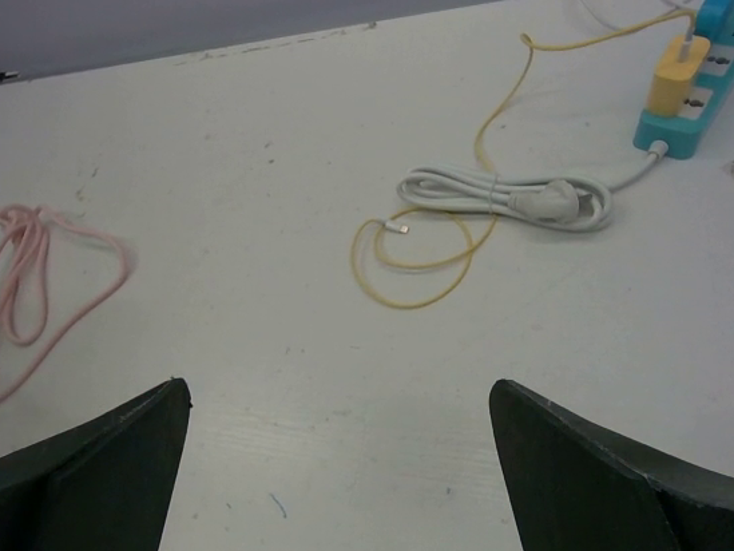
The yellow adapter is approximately 1.2 inches in width.
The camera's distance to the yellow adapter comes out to 15.5 inches.
